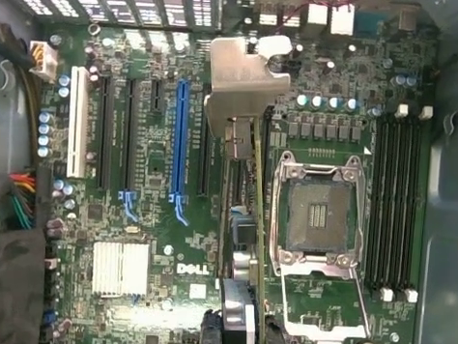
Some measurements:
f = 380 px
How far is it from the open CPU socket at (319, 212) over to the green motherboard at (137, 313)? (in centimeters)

about 17.3 centimetres

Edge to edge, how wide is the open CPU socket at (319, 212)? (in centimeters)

about 7.6 centimetres

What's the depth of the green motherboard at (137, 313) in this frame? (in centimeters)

about 31.6 centimetres

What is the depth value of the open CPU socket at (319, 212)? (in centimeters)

about 31.4 centimetres

